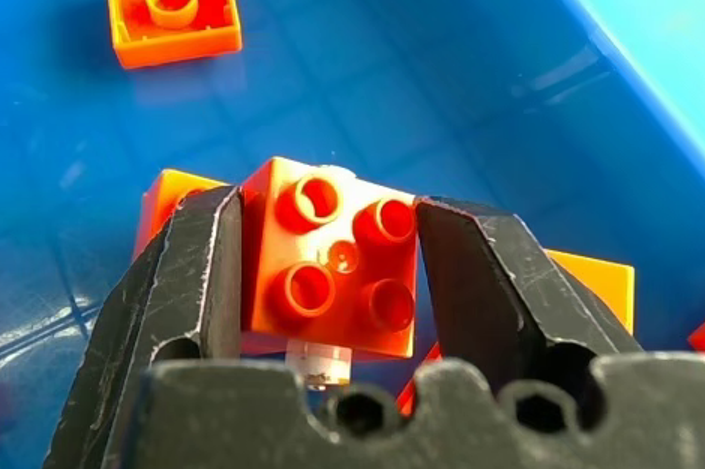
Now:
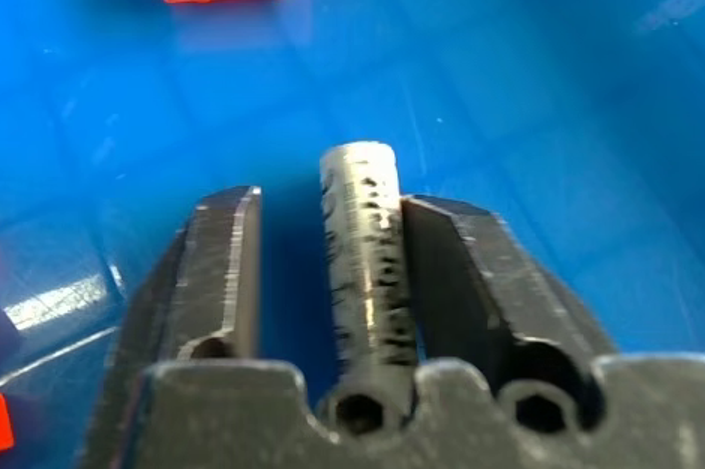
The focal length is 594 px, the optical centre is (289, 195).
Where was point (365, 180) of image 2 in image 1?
moved
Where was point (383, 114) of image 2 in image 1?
[290, 151]
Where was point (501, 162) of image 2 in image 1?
hidden
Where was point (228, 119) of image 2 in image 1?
[166, 157]
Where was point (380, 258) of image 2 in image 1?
moved
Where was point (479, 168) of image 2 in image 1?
hidden
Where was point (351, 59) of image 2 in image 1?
[266, 107]
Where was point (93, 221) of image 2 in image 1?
[55, 240]
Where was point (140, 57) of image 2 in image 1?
[95, 108]
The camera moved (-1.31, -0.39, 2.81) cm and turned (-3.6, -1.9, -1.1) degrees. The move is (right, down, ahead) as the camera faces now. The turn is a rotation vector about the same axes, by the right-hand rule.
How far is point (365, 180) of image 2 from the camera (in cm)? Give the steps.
In image 1: it moved, so can't triangulate
Depth by eye ≈ 10.1 cm
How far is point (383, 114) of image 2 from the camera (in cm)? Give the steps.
In image 1: (290, 151)
Lens distortion: small
Corrected for the turn = (290, 151) rotated by (3.6, 1.9, 1.1) degrees = (311, 113)
Shift in x = 311 - 383 = -72 px
Pixels from centre = 311 - 289 = 22 px
Depth = (focal length · move right - pixels from centre · move ahead) / shift = (594 · (-1.31) - 22 · 2.81) / (-72) = (-778.14 - 61.82) / (-72) = -839.96 / (-72) = 11.7 cm
